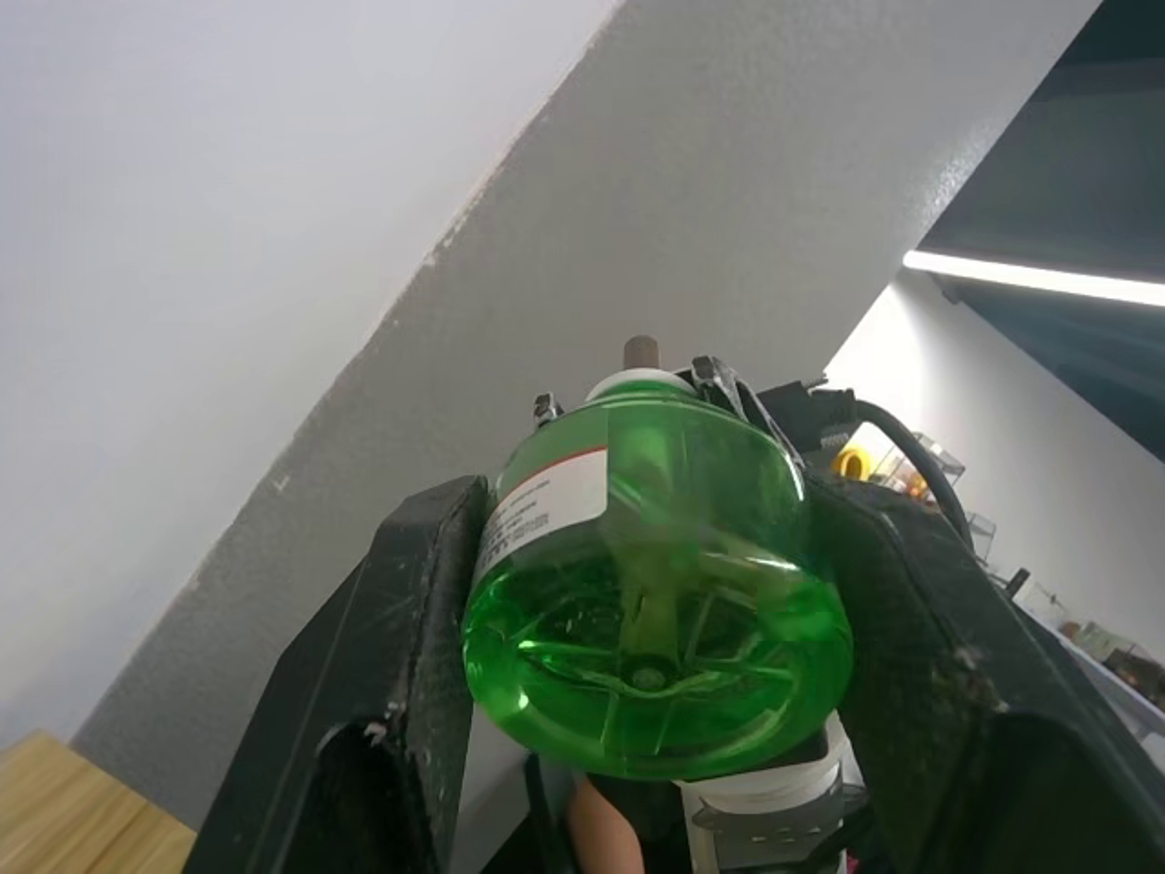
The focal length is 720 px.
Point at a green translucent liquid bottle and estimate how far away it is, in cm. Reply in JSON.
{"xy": [658, 636], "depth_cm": 7.7}
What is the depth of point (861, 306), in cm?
76.3
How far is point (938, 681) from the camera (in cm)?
6.1
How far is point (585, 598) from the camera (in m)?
0.075
